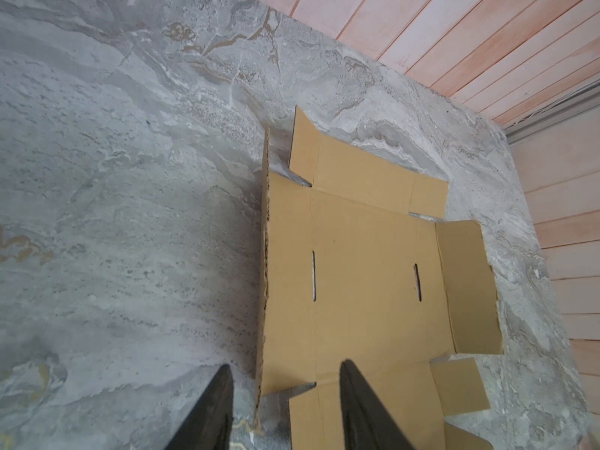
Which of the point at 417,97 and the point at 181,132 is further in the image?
the point at 417,97

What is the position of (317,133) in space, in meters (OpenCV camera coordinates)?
(0.015, -0.075, 0.226)

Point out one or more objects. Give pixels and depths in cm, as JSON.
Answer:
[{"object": "paper box", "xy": [365, 249], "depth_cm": 25.3}]

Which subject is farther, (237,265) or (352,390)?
(237,265)

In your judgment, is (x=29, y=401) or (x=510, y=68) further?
(x=510, y=68)

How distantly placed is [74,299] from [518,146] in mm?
825

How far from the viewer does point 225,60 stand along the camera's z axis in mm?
214

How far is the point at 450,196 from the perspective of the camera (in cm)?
38.1

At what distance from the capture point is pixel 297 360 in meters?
0.18

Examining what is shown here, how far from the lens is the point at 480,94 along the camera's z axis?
0.48 metres

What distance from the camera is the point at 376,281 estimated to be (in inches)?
9.89

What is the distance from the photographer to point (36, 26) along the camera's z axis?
0.14m

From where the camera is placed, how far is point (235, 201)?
18.8cm

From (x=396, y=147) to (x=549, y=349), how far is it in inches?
17.28

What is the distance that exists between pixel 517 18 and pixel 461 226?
0.27 metres

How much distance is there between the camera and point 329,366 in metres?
0.20

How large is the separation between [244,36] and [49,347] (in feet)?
0.84

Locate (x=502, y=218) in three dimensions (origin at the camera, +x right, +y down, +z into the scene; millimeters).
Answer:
(362, -10, 472)
